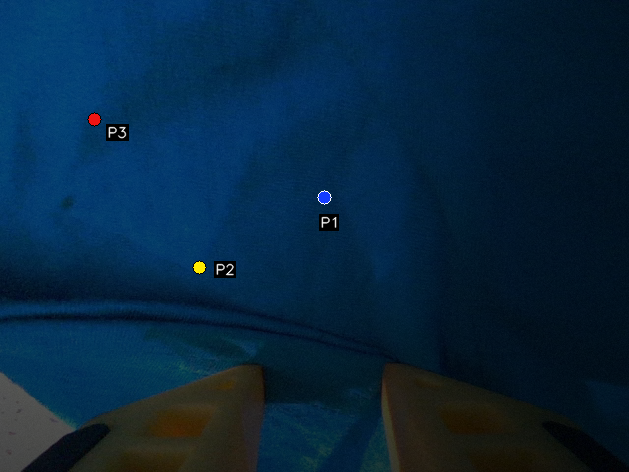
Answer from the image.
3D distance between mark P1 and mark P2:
1 inch
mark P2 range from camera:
3 inches
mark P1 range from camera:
3 inches
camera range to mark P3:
3 inches
